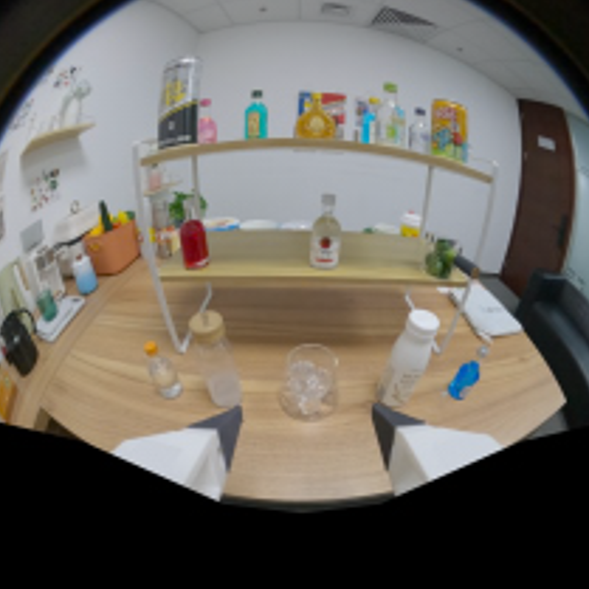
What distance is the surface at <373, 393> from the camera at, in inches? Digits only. 13.5
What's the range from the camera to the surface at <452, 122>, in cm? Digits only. 20.1
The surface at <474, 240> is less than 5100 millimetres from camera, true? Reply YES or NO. YES
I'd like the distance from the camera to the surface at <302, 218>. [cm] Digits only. 210.5
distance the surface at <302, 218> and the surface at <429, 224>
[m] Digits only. 1.239
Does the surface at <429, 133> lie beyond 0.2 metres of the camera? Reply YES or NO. YES
